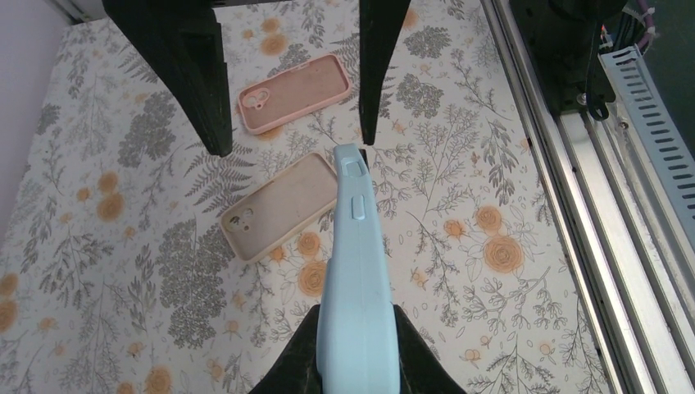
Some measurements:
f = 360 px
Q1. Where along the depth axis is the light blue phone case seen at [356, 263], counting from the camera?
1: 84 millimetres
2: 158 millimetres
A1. 1

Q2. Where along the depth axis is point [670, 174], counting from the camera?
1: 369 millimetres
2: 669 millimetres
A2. 1

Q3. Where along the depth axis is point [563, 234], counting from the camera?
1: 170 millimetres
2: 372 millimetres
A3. 2

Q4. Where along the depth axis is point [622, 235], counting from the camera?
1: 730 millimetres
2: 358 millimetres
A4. 2

